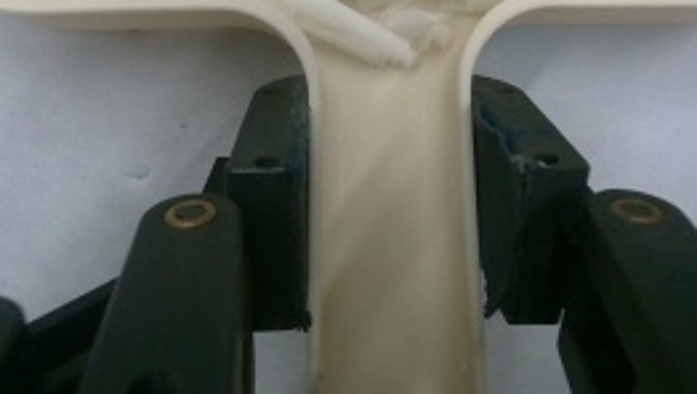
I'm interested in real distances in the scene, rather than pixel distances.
What distance separates point (285, 70) from point (472, 291)?
50 millimetres

How far does point (121, 142) lie from the point of view of this shot?
111 millimetres

Depth reading at point (501, 264)?
80 millimetres

I wonder if point (575, 342) is further away from the camera than point (285, 70). Return a boolean.
false

Depth of point (517, 17) from the viewer?
89 millimetres

i need the depth for point (416, 371)
99 millimetres

Give me the depth of point (472, 291).
91 millimetres

how far is it point (501, 264) to point (517, 17)
39 millimetres

